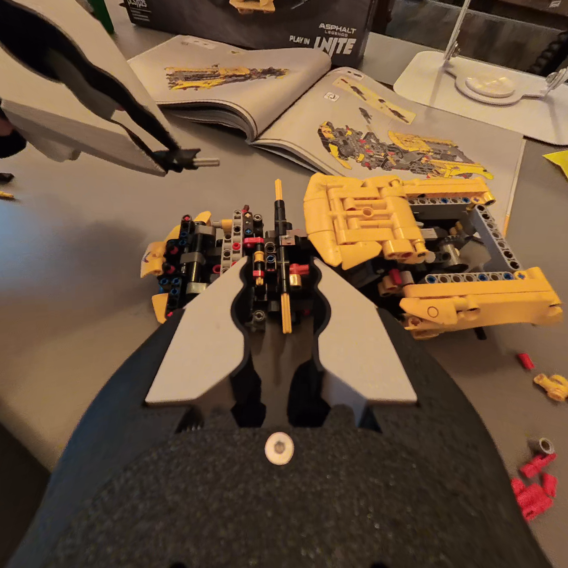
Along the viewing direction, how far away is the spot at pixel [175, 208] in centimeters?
Approx. 22.1 cm.
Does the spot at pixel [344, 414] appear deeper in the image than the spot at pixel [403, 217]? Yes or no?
No.
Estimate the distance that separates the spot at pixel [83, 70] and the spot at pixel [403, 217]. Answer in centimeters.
Approx. 18.5 cm.
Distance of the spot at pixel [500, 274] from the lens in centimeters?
Approx. 14.7 cm.
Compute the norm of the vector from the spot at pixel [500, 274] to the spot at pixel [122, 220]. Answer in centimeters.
Approx. 29.0 cm.
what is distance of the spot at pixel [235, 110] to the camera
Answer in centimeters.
Approx. 24.0 cm.
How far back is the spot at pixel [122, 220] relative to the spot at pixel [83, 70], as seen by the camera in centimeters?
Approx. 9.1 cm.
